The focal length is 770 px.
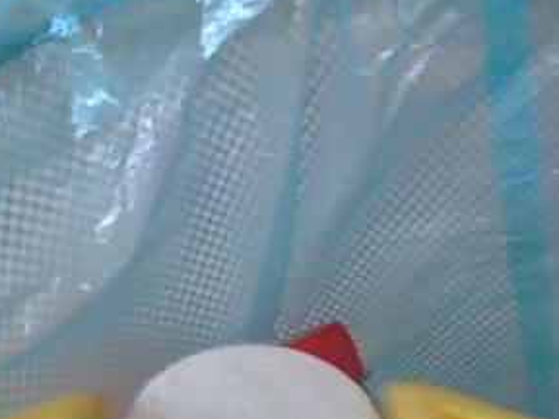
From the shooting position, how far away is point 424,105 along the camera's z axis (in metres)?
0.187

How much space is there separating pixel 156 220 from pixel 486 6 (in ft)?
0.295

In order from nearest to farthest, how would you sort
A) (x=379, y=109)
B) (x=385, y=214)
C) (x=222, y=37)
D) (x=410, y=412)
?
(x=410, y=412)
(x=222, y=37)
(x=379, y=109)
(x=385, y=214)

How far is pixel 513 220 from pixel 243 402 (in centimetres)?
14.8

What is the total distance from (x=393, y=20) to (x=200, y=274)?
83 millimetres

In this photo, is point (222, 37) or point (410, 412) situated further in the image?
point (222, 37)

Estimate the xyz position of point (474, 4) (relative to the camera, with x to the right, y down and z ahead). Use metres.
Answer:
(0.042, -0.045, 0.166)

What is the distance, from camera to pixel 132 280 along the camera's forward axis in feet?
0.620

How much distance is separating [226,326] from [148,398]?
13.7 cm

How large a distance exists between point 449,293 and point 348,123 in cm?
7.9

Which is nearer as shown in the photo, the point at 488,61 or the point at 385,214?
the point at 488,61

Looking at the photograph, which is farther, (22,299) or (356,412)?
(22,299)

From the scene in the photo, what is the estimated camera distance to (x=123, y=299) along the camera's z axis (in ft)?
0.620

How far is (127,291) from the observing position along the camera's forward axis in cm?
18.9

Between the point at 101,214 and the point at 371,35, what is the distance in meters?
0.073

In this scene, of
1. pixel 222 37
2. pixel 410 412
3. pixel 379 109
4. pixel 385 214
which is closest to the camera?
pixel 410 412

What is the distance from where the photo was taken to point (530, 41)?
0.564 feet

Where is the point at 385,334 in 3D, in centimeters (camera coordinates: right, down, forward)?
(3.3, 3.9, 24.8)

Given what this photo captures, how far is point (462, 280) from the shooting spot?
0.776 feet

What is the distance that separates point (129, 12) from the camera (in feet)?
0.523

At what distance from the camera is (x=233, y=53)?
0.168 metres

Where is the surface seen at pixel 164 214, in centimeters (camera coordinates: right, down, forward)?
(-2.8, 0.1, 18.6)

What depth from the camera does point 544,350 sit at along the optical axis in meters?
0.254
